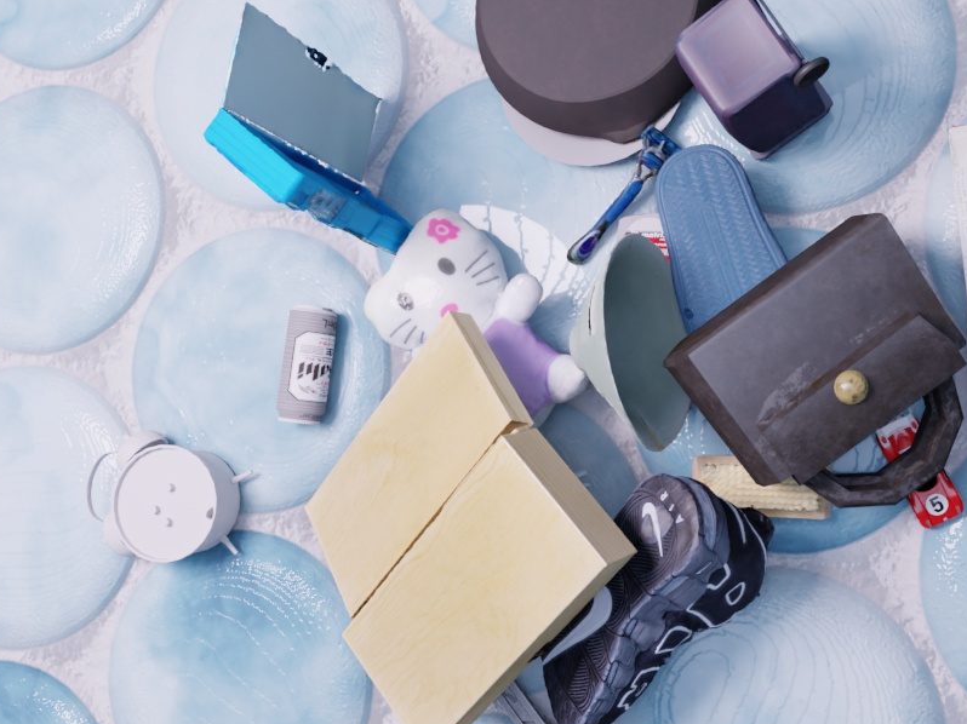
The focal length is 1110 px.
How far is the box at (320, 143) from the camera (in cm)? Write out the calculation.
Opposite edges: (224, 95), (411, 226)
True span ≈ 19.1 cm
Span in pixels = √((411 - 224)² + (226 - 95)²) = 228 px
Distance from the camera = focal length × true span / span in pixels = 1110 × 19.1 / 228 = 93.0 cm
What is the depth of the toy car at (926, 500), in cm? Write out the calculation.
Opposite edges: (892, 421), (947, 522)
True span ≈ 9.4 cm
Span in pixels = √((947 - 892)² + (522 - 421)²) = 115 px
Distance from the camera = focal length × true span / span in pixels = 1110 × 9.4 / 115 = 90.7 cm
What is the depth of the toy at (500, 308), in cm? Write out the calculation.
Opposite edges: (394, 256), (584, 390)
True span ≈ 20.2 cm
Span in pixels = √((584 - 394)² + (390 - 256)²) = 232 px
Distance from the camera = focal length × true span / span in pixels = 1110 × 20.2 / 232 = 96.6 cm
